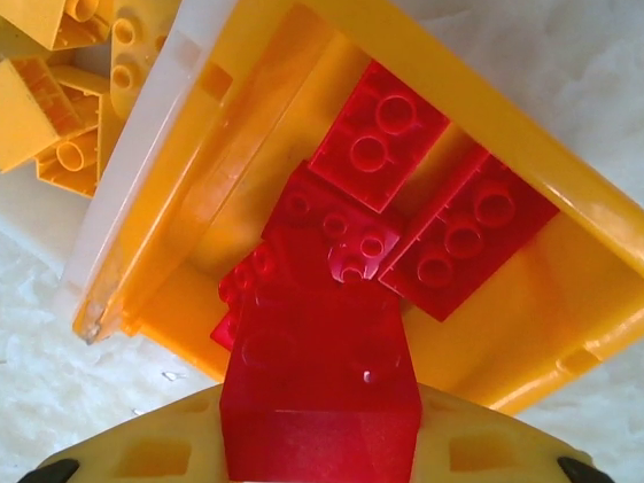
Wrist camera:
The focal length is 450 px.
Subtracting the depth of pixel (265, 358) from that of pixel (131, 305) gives 99 mm.
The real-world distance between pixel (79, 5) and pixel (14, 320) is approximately 221 mm.
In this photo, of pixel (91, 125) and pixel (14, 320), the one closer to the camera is pixel (91, 125).
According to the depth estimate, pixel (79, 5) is 157 mm from the camera.
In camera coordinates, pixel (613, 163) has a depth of 164 mm.
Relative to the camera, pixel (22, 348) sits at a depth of 299 mm.
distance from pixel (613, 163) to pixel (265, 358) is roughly 152 mm
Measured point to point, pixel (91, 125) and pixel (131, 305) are 77 mm apart.
